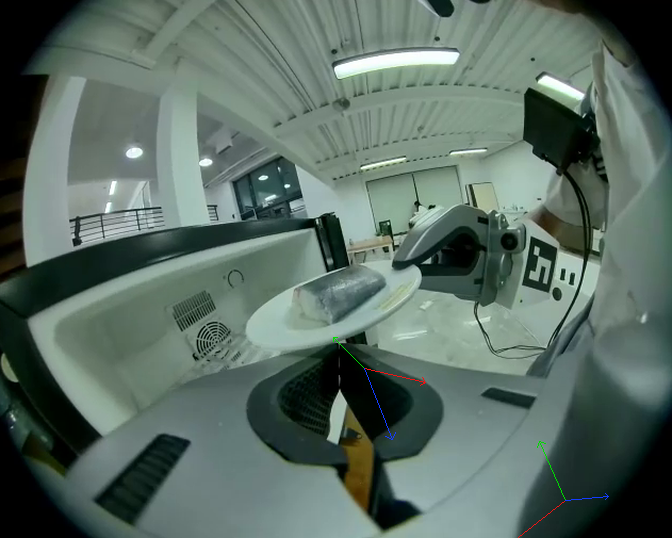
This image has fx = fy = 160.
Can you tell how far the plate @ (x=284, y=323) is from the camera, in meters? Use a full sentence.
From where the picture was taken, the plate @ (x=284, y=323) is about 0.12m away.
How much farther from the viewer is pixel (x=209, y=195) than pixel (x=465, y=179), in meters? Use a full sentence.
Pixel (x=209, y=195) is farther from the camera than pixel (x=465, y=179) by 1.69m.
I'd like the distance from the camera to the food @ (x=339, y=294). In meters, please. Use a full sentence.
The distance between the camera and the food @ (x=339, y=294) comes out to 0.11m.
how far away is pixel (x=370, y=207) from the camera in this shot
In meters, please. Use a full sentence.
Looking through the camera, pixel (x=370, y=207) is about 5.31m away.
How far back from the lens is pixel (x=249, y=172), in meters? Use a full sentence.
The depth of pixel (x=249, y=172) is 5.58m.
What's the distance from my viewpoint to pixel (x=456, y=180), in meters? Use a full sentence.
In this image, the depth of pixel (x=456, y=180) is roughly 4.39m.
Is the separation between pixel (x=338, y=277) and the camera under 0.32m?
yes
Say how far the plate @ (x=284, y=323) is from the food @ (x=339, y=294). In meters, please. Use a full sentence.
As the crow flies, the plate @ (x=284, y=323) to the food @ (x=339, y=294) is 0.05m.
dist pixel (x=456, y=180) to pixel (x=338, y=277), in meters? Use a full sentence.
Pixel (x=456, y=180) and pixel (x=338, y=277) are 6.72m apart.
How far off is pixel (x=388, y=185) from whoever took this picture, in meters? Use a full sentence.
Pixel (x=388, y=185) is at a depth of 5.02m.
